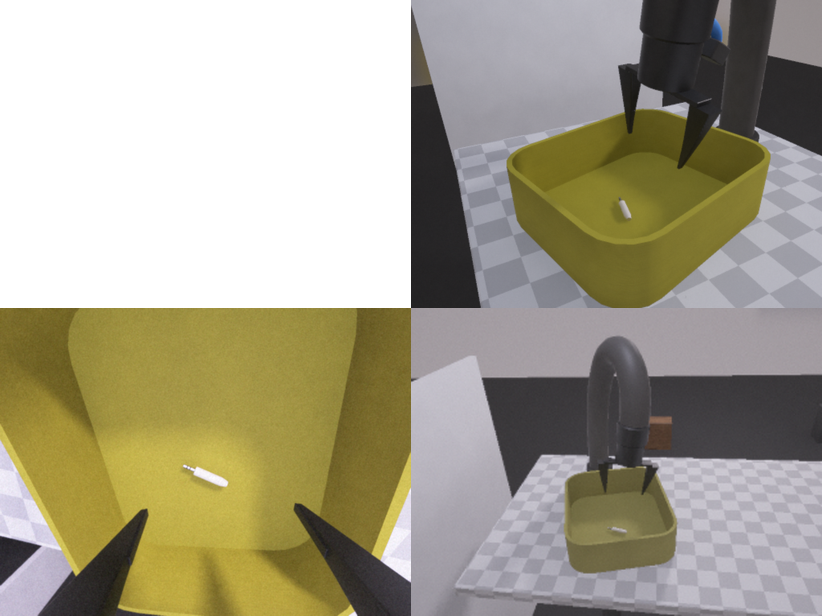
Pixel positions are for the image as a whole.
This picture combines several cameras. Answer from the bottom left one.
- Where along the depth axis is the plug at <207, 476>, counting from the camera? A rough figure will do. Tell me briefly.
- About 22 cm.
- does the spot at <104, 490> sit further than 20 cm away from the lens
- Yes
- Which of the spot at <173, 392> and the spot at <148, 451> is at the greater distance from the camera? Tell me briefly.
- The spot at <148, 451> is the more distant one.
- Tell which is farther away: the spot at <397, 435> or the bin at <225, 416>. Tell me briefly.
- The farther one is the bin at <225, 416>.
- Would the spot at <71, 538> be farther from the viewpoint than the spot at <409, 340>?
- Yes
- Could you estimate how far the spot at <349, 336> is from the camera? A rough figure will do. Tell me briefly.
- About 16 cm from the camera.
